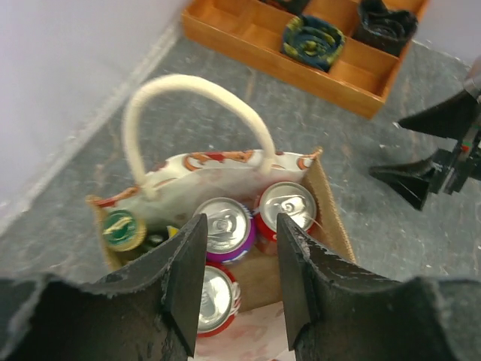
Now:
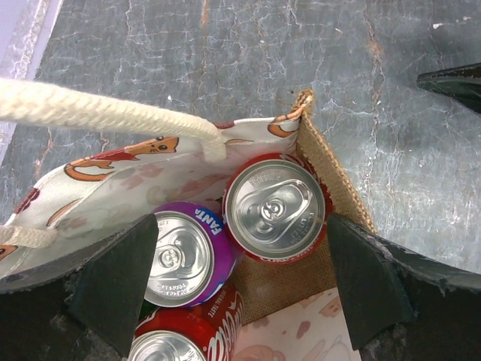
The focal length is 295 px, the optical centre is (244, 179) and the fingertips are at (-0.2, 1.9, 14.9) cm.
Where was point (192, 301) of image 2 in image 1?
[230, 253]
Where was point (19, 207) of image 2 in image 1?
[154, 169]
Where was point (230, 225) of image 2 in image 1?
[261, 212]
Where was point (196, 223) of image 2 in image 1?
[240, 208]
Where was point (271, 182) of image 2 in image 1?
[288, 194]
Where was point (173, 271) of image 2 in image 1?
[221, 233]
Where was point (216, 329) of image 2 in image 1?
[235, 280]
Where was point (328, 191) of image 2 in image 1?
[319, 208]
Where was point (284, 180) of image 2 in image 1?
[295, 195]
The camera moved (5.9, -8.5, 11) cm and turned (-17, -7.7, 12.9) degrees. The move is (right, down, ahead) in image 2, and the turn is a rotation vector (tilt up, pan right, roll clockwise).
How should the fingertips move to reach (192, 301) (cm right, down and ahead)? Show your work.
Same point in image 1: (230, 253)
Lens distortion: small
Without the rotation = (230, 253) rotated by (17, 7.7, -12.9) degrees = (276, 161)
Parallax in y = 161 − 301 = -140 px
Pixels from centre = 161 − 179 = -18 px
Depth = (focal length × move down − pixels from centre × move ahead) ÷ parallax = (295 × (-8.5) − (-18) × 11) ÷ (-140) = (-2507.5 − (-198)) ÷ (-140) = -2309.5 ÷ (-140) = 16.5 cm
Right of the camera = (x − centre x) × depth ÷ focal length = (192 − 244) × 16.5 ÷ 295 = -2.9 cm
Down from the camera = (y − centre y) × depth ÷ focal length = (301 − 179) × 16.5 ÷ 295 = 6.8 cm
Offset = (right, down, depth) − fingertips = (-2.9, 6.8, 16.5) − (-0.2, 1.9, 14.9) = (-2.7, 4.9, 1.6) cm
Between the fingers? no
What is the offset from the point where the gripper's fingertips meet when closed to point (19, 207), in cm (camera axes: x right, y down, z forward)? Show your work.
Same point in image 1: (154, 169)
Lens distortion: small
Without the rotation = (154, 169) rotated by (17, 7.7, -12.9) degrees = (183, 97)
Parallax in x = 183 − 19 = 164 px
Pixels from centre = 183 − 244 = -61 px
Depth = (focal length × move right − pixels from centre × move ahead) ÷ parallax = (295 × 5.9 − (-61) × 11) ÷ 164 = (1740.5 − (-671)) ÷ 164 = 2411.5 ÷ 164 = 14.7 cm
Right of the camera ≈ -11.4 cm
Down from the camera ≈ 1.4 cm
Offset = (right, down, depth) − fingertips = (-11.4, 1.4, 14.7) − (-0.2, 1.9, 14.9) = (-11.2, -0.5, -0.2) cm
Between the fingers? no
